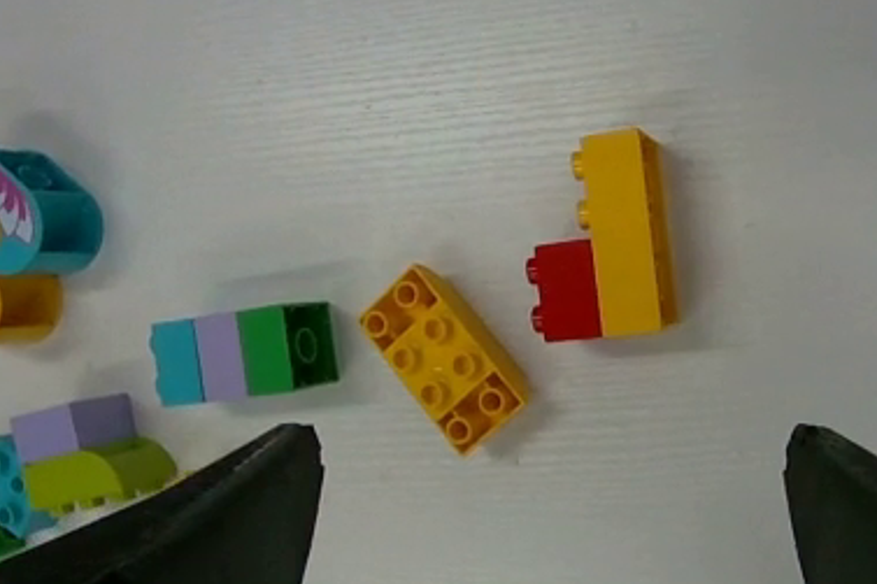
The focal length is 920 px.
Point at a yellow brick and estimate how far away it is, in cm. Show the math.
Pixel: (619, 171)
Endpoints: (612, 130), (636, 333)
Apparent span = √((636 − 612)² + (333 − 130)²) = 204 px
Physical span ≈ 6.3 cm
Depth = focal length × physical span ÷ apparent span = 920 × 6.3 ÷ 204 = 28.4 cm
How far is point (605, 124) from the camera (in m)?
0.31
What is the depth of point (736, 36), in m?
0.30
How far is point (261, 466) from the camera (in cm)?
12.2
